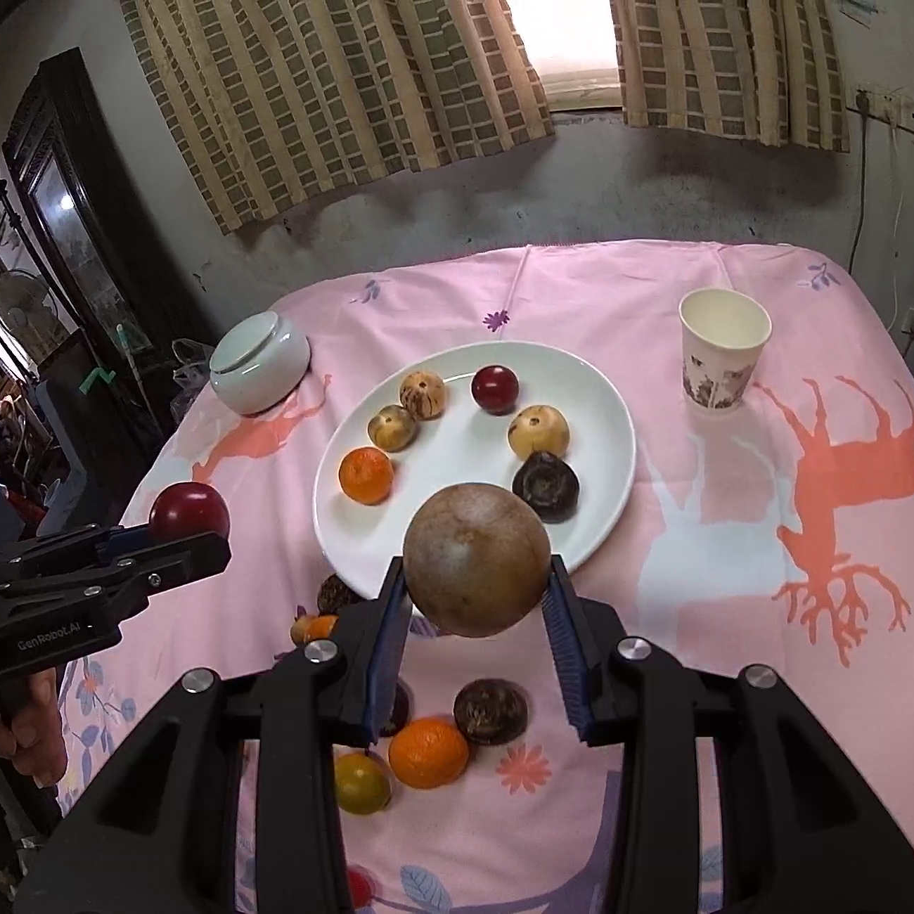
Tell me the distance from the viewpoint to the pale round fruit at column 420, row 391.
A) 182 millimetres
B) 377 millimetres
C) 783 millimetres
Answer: B) 377 millimetres
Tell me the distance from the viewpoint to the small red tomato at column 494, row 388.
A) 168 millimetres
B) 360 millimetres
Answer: B) 360 millimetres
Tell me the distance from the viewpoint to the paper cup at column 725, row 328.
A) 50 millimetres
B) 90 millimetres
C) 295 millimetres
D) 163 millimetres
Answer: C) 295 millimetres
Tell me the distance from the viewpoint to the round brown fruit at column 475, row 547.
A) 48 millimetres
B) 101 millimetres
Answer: B) 101 millimetres
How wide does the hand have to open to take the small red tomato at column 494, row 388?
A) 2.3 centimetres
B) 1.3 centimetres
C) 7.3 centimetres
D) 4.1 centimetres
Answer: D) 4.1 centimetres
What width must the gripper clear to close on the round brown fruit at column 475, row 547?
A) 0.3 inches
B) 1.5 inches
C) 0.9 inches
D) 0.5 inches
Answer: B) 1.5 inches
